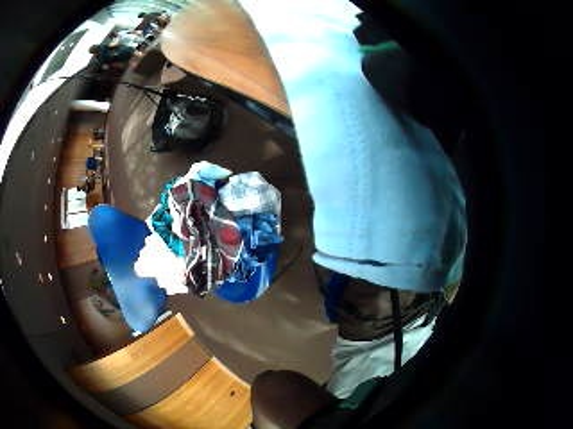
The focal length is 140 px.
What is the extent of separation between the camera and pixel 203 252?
0.35m

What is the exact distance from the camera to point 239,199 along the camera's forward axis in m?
0.33

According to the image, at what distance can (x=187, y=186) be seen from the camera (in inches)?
13.07

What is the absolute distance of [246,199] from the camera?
12.95 inches
